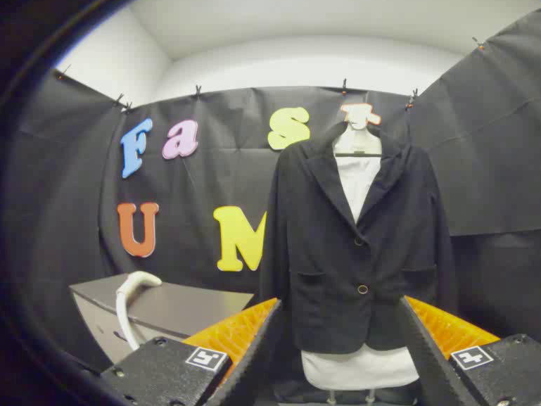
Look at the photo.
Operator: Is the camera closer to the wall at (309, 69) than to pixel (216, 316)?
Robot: No
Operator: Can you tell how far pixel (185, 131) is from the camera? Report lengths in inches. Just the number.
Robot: 39.2
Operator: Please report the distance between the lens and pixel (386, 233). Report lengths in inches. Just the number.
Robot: 17.7
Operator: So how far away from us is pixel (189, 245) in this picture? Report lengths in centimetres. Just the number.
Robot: 93.0
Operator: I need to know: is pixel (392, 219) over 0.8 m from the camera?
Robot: No
